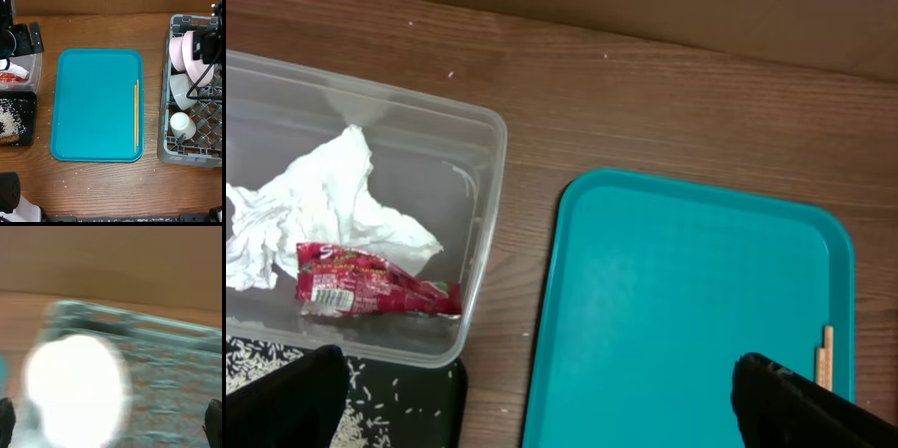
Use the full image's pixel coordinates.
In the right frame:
**What is the projected distance from the fingertips to the red-and-white wrapper at 373,289 along the approach direction?
A. 203 millimetres B. 1236 millimetres C. 677 millimetres D. 370 millimetres**
A

**Which way is the red-and-white wrapper at 373,289, left or right of the gripper jaws?
A. right B. left**
B

